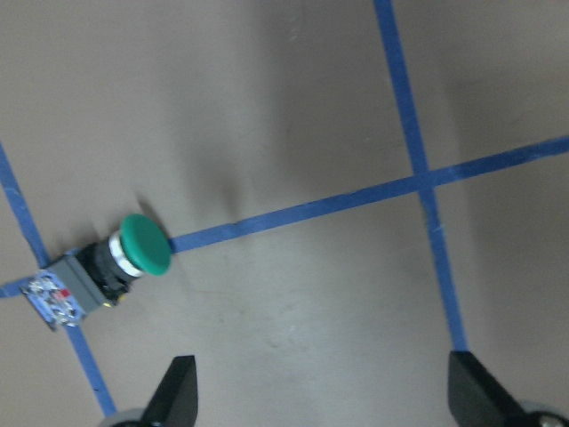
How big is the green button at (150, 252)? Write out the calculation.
Real size ≈ 4.0 cm
Endpoints: (125, 218), (165, 271)
Apparent size = sqrt((165 - 125)^2 + (271 - 218)^2) = 66 px
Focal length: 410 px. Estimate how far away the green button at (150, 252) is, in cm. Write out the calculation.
Depth = focal length * real size / apparent size = 410 * 4.0 / 66 = 24.8 cm
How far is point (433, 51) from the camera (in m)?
0.237
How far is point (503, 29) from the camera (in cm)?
23.5
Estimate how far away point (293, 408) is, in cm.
28.6
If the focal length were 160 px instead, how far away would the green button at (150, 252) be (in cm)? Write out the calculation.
Depth = focal length * real size / apparent size = 160 * 4.0 / 66 = 9.7 cm
